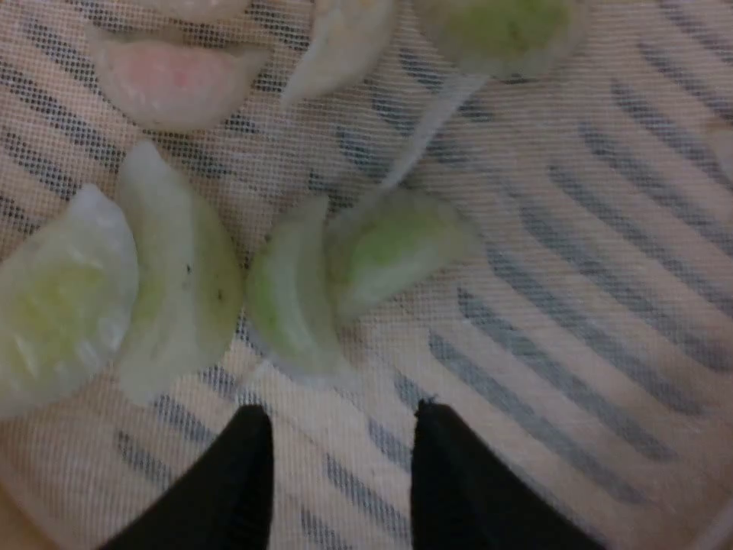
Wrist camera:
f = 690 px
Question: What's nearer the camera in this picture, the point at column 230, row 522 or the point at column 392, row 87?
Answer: point at column 230, row 522

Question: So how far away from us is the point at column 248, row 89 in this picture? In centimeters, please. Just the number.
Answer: 18

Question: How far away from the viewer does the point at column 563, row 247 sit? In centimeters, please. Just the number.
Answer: 19

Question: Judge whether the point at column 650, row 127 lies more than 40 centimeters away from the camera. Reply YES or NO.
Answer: NO.

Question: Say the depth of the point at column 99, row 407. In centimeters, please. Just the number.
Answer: 17

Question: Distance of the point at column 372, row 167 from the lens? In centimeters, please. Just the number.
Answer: 18

